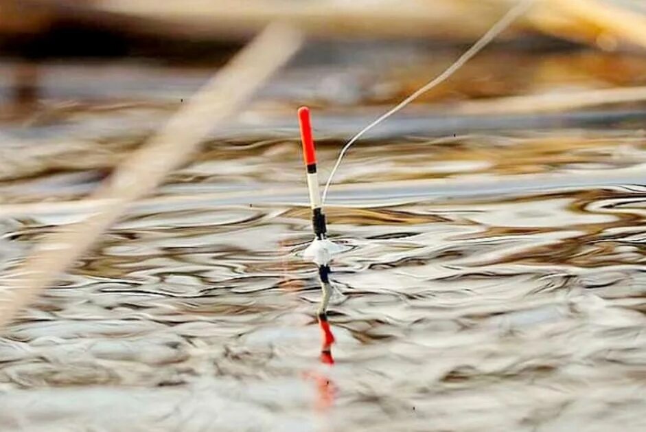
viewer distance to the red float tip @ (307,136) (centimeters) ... 99
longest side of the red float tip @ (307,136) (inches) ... 1
